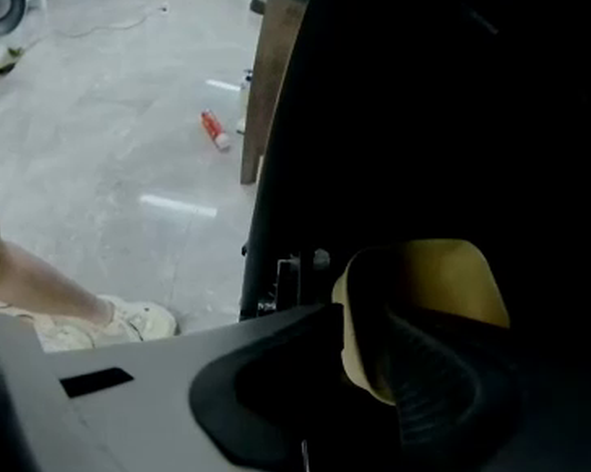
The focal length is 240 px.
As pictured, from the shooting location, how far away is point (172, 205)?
101.3cm

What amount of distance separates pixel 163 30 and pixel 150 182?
4.329ft

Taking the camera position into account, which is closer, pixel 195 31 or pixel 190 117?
pixel 190 117

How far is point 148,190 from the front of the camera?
1010 mm

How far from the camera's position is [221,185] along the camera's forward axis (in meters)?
1.08

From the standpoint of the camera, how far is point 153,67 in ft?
4.06

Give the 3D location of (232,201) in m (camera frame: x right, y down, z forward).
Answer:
(-0.269, -0.139, 1.067)

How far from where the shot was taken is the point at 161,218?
98.6 centimetres

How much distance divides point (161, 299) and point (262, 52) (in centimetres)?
86.8

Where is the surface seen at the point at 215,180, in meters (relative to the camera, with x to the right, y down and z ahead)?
(-0.360, -0.232, 1.084)

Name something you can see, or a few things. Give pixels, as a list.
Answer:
- yellowish container (431, 276)

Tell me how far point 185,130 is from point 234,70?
575 millimetres

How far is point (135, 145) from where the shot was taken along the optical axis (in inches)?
41.68

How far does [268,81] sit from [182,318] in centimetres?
82.7

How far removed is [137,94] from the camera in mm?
1150

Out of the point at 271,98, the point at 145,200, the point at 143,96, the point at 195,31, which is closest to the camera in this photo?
the point at 271,98

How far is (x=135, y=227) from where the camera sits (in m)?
0.95
